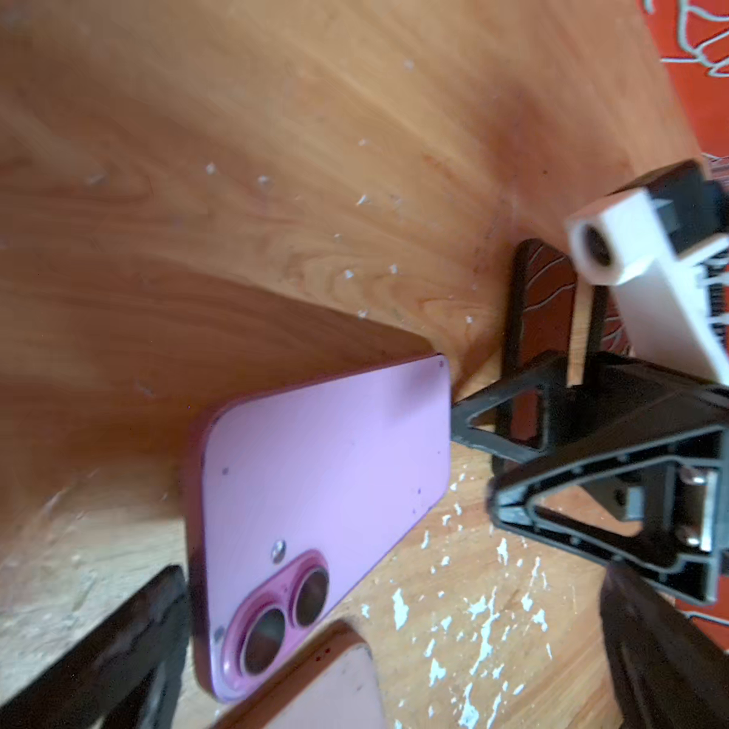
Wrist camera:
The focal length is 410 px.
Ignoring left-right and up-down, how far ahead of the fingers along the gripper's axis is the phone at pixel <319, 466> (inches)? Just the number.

1.4

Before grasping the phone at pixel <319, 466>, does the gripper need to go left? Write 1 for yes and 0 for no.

1

